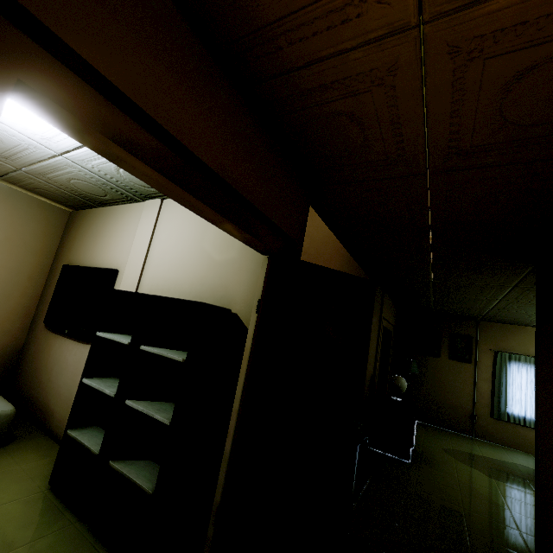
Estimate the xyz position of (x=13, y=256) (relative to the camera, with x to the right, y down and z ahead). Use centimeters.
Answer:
(-359, -28, 378)

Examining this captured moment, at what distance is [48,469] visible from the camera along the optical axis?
8.21ft

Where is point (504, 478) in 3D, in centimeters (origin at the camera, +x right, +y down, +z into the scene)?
(360, 319, 437)

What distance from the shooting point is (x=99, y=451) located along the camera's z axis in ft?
6.79

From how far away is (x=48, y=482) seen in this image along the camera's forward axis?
2.27m

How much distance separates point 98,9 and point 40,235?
13.9ft

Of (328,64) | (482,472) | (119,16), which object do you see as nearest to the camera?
(119,16)

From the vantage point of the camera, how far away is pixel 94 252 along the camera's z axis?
3.61 metres

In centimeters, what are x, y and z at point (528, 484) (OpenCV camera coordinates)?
(393, 324, 431)

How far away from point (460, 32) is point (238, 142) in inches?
40.5

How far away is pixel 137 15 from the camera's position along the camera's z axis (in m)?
0.99

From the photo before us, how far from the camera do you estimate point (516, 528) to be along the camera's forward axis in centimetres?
299

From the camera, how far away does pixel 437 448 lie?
17.1 feet

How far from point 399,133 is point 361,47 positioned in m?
0.56

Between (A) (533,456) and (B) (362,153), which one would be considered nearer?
(B) (362,153)

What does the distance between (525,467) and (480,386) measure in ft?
6.39

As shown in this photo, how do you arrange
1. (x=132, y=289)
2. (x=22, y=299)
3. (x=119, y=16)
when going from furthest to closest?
(x=22, y=299)
(x=132, y=289)
(x=119, y=16)

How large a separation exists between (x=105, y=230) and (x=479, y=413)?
8.70m

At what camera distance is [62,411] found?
10.00ft

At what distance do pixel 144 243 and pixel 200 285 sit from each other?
1.05m

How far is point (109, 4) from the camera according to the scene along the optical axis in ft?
2.97

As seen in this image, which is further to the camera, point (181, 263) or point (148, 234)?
point (148, 234)

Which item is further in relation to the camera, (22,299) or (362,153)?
(22,299)
